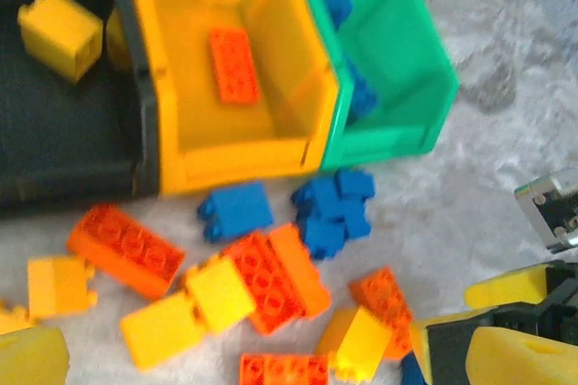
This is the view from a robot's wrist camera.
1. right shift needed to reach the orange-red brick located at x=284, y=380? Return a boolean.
True
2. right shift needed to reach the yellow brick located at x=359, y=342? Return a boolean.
True
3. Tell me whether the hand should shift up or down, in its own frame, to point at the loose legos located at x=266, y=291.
Down
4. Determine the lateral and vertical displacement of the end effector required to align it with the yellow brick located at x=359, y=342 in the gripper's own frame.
Right by 6.4 centimeters; down by 13.5 centimeters
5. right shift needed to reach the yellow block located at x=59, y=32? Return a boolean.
False
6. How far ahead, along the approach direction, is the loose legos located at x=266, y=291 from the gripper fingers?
15.1 centimeters
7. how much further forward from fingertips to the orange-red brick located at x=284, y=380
11.5 centimeters
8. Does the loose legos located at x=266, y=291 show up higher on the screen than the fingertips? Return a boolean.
True
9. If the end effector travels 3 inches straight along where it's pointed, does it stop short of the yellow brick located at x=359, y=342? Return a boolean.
True
